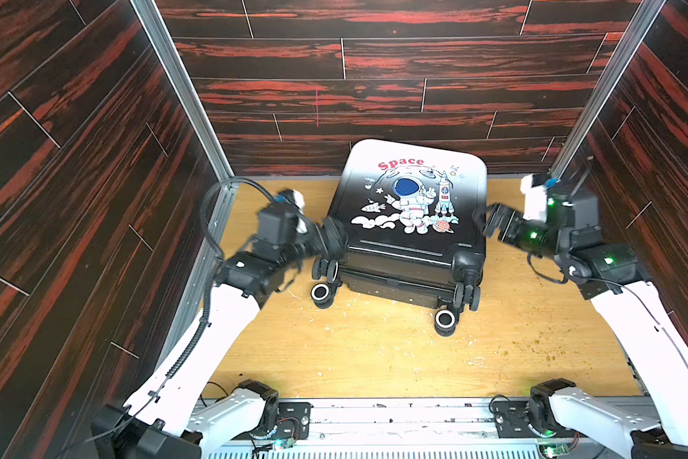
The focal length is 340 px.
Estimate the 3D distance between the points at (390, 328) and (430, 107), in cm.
64.4
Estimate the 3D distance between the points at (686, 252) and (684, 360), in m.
0.448
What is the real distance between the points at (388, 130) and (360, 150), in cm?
16.4
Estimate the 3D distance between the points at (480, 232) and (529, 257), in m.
0.190
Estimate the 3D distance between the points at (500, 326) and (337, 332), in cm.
42.4
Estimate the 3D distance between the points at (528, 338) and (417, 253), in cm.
39.9
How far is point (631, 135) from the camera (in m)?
0.879
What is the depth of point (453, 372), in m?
0.819
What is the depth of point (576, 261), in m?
0.483
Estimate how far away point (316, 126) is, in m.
1.069
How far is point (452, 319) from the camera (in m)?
0.850
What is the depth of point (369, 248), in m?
0.762
